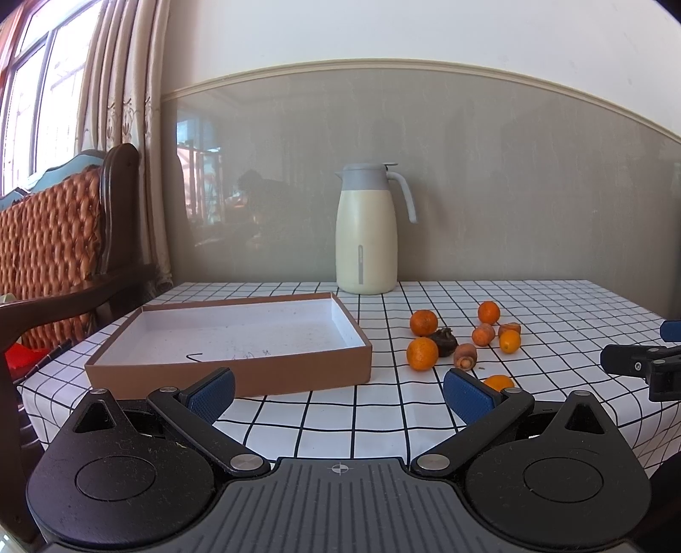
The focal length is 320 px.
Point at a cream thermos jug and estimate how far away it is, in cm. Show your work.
Position in the image: (365, 219)
Endpoints: (375, 163), (376, 293)
Span in the image = sqrt((376 - 375)**2 + (293 - 163)**2) = 130 px
True span ~ 26.9 cm
Distance = focal length * true span / span in the image = 320 * 26.9 / 130 = 66.2 cm
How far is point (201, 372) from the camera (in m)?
0.300
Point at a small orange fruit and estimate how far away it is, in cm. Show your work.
Position in the image: (422, 352)
Endpoints: (422, 337), (422, 370)
Span in the image = 370 - 337 = 33 px
True span ~ 3.9 cm
Distance = focal length * true span / span in the image = 320 * 3.9 / 33 = 37.8 cm
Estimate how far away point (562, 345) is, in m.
0.391
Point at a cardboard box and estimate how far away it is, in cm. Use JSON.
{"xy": [280, 344], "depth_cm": 44.0}
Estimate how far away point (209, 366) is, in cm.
30.0
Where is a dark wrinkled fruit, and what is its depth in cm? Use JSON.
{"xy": [443, 337], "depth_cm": 39.7}
